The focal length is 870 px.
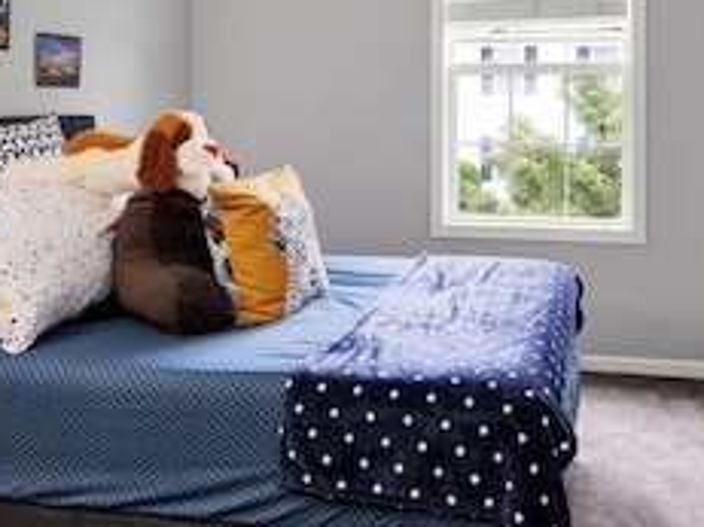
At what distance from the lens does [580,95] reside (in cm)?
420

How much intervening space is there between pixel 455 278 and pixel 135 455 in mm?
1179

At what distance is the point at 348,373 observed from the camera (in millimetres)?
2029

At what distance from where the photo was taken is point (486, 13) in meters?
4.22

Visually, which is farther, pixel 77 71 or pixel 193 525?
pixel 77 71

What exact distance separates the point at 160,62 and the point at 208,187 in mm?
1960

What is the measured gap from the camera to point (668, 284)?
13.5ft

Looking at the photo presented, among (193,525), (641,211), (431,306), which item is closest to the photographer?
(193,525)

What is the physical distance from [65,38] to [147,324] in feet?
5.74

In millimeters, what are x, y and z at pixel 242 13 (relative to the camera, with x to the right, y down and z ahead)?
(-577, -1345, 4579)

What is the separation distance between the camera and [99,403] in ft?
7.19

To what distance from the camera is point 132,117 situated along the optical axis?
4252mm

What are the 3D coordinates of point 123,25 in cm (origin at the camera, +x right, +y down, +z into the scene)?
(-107, -114, 412)

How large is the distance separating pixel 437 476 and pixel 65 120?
2440 mm

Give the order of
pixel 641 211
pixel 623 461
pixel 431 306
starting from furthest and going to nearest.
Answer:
pixel 641 211 → pixel 623 461 → pixel 431 306

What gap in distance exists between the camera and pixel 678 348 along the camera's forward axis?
4173 millimetres

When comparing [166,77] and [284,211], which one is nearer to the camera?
[284,211]

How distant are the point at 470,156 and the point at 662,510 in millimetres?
2070

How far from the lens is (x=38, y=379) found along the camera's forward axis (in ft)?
7.33

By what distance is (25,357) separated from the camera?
7.59 ft

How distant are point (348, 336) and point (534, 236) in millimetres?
2194

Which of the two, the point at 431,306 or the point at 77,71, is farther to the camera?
the point at 77,71

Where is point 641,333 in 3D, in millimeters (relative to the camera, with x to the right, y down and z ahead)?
(1418, 328, 4215)
